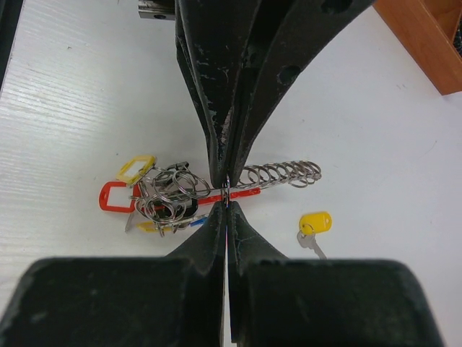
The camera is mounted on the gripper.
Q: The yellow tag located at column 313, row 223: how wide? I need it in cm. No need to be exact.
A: 2cm
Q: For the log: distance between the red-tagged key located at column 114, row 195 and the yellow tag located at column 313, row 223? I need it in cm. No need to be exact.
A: 21cm
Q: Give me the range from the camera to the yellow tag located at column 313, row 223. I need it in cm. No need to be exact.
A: 31cm
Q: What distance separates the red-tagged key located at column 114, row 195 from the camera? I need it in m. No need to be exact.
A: 0.21m
